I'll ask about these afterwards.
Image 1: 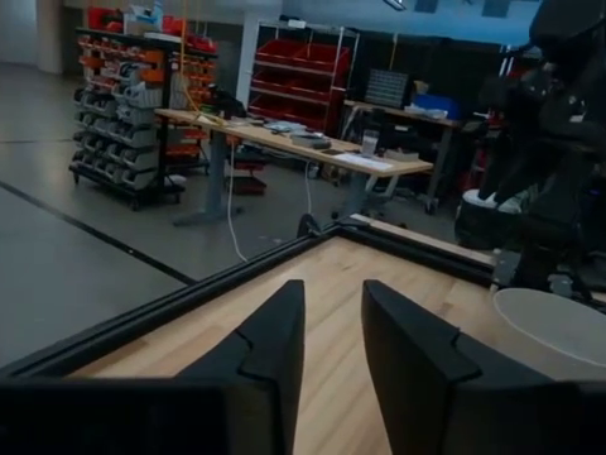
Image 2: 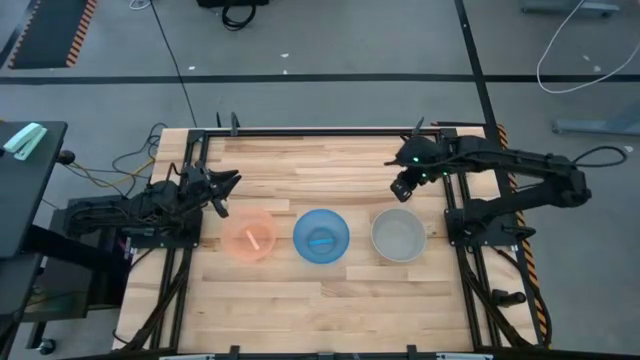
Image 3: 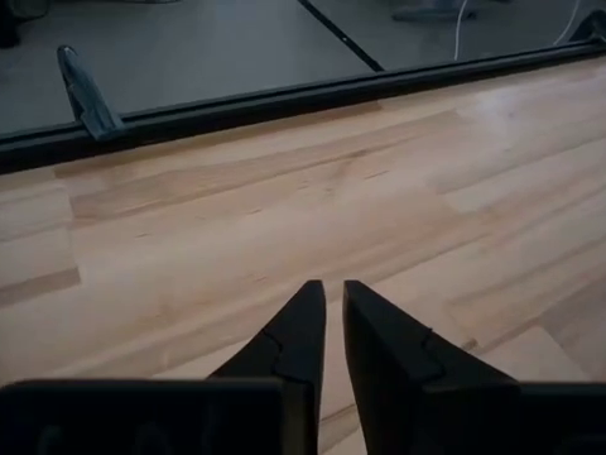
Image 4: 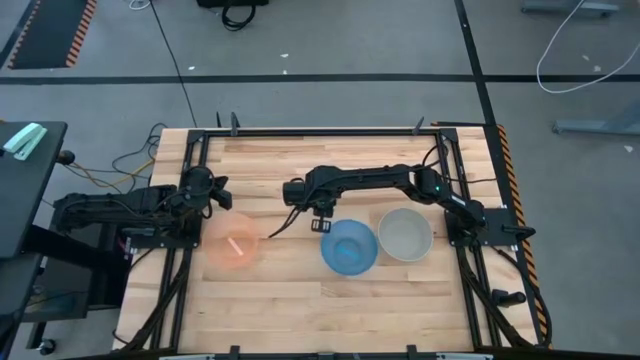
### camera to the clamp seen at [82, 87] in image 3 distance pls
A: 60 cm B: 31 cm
B

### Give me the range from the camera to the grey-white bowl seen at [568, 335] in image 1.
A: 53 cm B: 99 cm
A

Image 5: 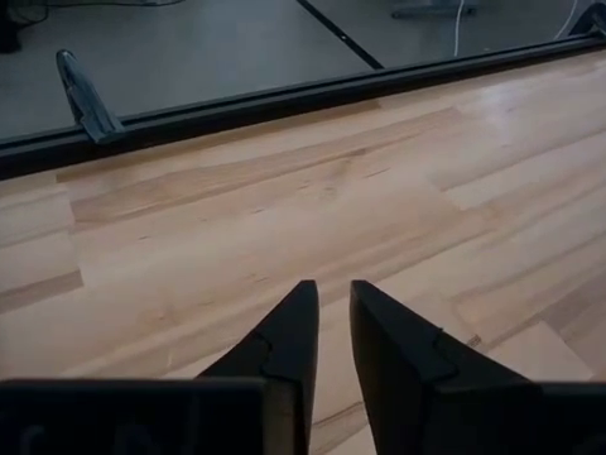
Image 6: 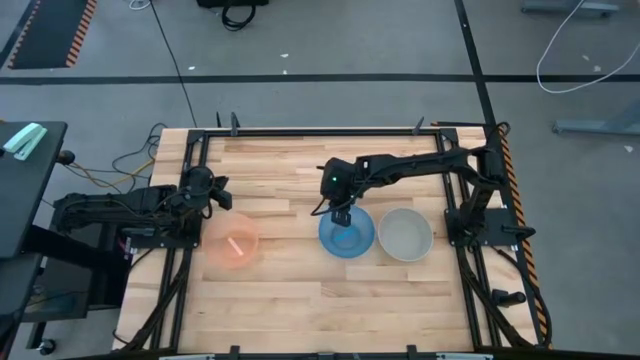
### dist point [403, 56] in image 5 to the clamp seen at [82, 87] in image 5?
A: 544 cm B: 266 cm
B

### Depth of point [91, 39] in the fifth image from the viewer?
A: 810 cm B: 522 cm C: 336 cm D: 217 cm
D

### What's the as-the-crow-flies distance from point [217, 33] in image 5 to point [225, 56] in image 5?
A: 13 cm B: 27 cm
B

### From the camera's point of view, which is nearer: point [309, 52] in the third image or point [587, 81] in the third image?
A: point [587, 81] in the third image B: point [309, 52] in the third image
A

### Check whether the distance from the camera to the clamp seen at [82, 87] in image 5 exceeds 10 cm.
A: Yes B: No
A

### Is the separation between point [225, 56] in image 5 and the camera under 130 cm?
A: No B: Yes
A

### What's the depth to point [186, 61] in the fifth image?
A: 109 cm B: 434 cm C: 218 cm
C

